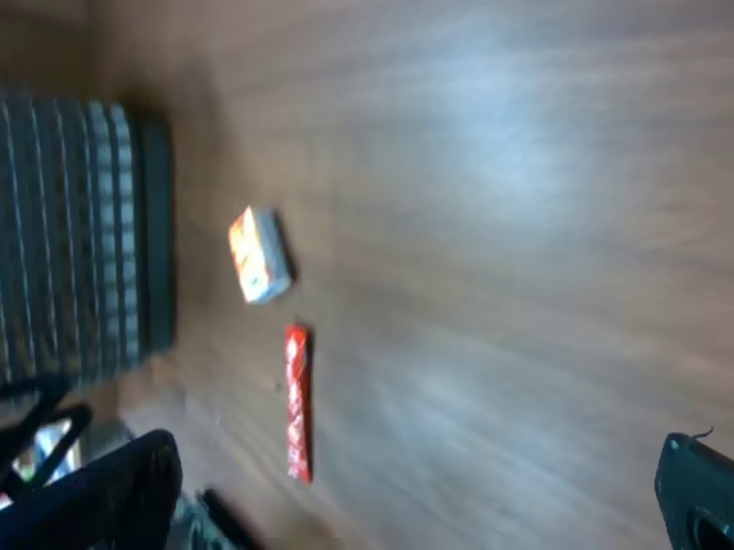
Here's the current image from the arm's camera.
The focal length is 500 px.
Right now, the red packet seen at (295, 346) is 37 cm from the gripper tips.
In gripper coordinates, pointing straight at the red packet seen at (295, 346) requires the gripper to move down.
